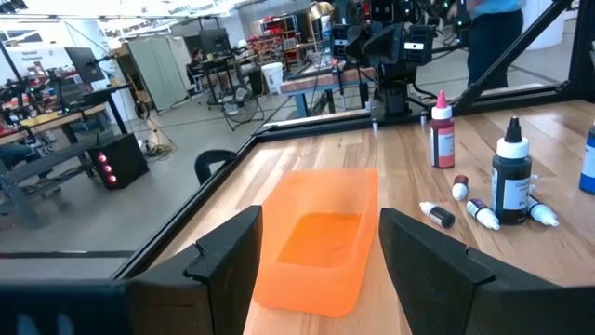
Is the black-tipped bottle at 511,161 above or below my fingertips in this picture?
Above.
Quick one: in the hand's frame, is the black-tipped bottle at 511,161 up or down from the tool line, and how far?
4.2 centimeters down.
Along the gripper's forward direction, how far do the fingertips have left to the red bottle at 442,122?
Approx. 35.4 centimeters.
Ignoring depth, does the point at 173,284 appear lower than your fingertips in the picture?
Yes.
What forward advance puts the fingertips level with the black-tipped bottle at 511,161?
Approx. 19.8 centimeters.
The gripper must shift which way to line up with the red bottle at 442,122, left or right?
Right.
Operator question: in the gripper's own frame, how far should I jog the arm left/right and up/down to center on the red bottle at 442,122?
20.4 centimeters right / 3.1 centimeters down.
